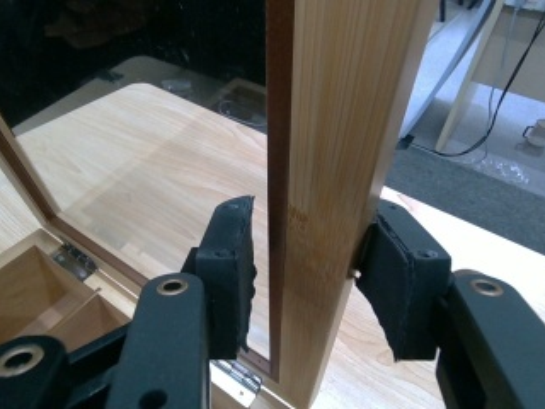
The real-world distance between point (470, 276) and point (445, 128) is approximately 1.66 metres.
The camera is separated from point (493, 142) by 1.66 metres.
In this photo, of point (65, 339) and point (465, 155), the one closer to the camera is point (65, 339).
